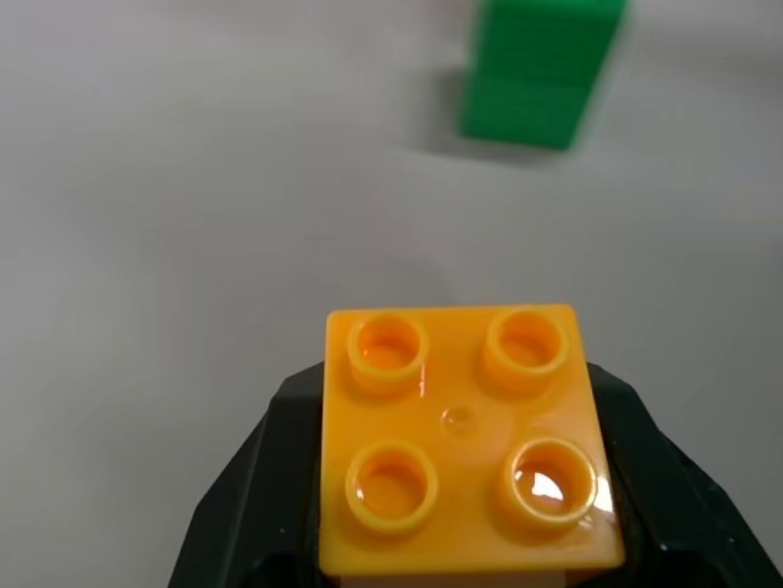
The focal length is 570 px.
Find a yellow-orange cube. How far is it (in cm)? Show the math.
Position in the image: (461, 446)
Edge pixels: (322, 455), (603, 450)
Apparent size = sqrt((603 - 322)**2 + (455 - 450)**2) = 281 px
Physical size ~ 3.4 cm
Depth = focal length * physical size / apparent size = 570 * 3.4 / 281 = 6.9 cm
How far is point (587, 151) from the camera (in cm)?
14.7
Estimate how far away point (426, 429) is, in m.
0.068
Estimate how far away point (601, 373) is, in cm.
8.5
